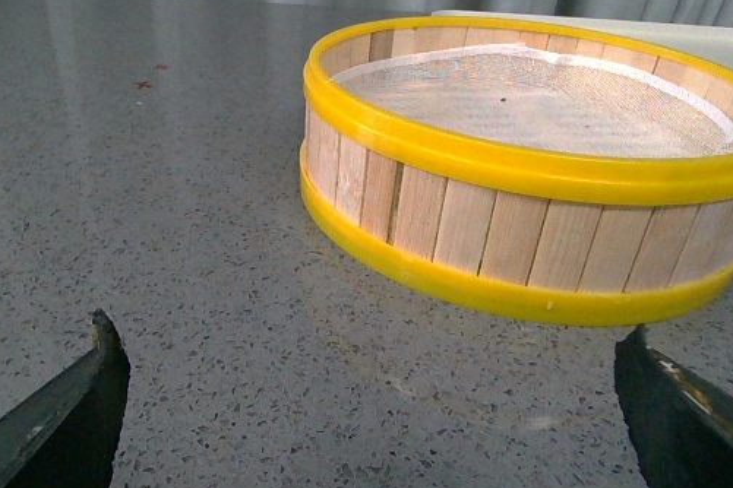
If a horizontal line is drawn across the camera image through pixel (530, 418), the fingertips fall above it.
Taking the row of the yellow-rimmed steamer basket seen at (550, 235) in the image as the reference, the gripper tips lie below it.
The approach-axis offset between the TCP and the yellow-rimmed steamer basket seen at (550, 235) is 9.9 cm.
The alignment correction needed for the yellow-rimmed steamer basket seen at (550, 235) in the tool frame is 7.4 cm to the right and 3.2 cm down.
